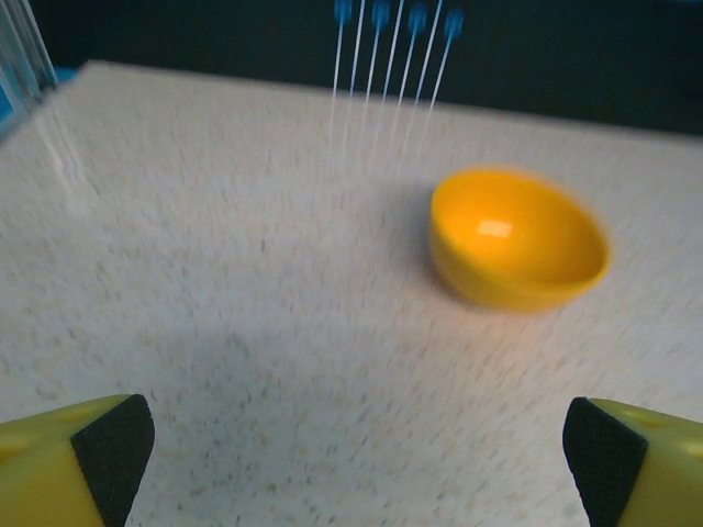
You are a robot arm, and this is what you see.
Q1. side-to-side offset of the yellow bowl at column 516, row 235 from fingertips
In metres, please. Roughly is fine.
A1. Estimate: 0.11 m right.

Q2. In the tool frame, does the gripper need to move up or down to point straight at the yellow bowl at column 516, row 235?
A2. Go down.

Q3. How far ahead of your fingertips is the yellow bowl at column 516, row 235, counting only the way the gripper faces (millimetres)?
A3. 219 mm along the approach axis.

